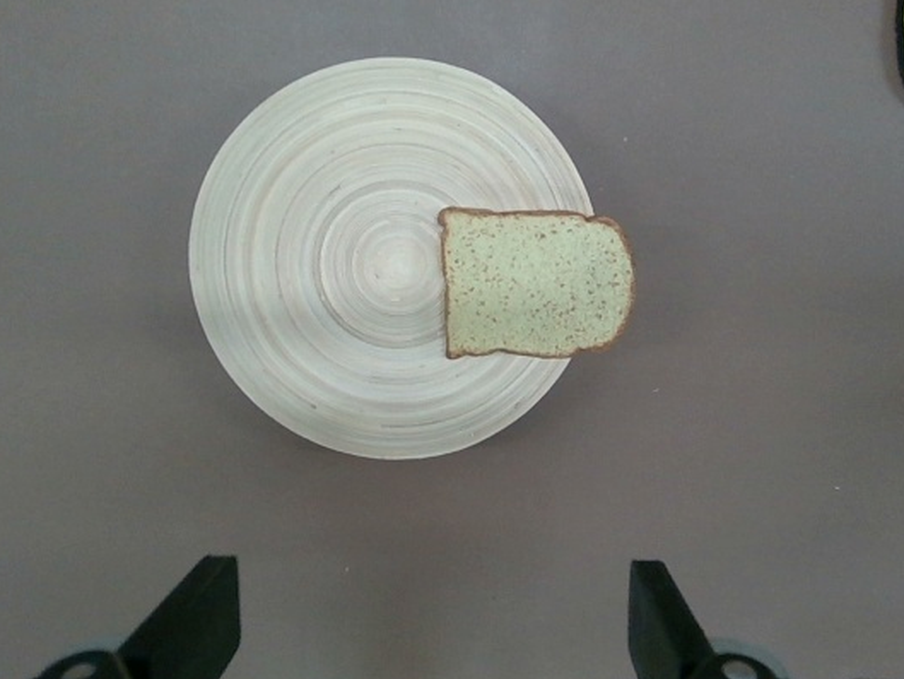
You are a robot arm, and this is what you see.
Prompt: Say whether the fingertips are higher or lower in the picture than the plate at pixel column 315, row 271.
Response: lower

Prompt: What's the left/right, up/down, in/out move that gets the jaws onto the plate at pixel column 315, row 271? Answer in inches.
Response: left 4.6 inches, up 2.8 inches and forward 13.9 inches

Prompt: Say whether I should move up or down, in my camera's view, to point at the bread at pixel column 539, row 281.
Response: up

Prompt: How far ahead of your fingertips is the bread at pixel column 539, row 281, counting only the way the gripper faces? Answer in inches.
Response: 13.1 inches

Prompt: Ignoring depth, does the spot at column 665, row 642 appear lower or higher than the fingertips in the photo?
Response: lower

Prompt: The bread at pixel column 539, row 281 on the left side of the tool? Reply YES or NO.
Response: NO

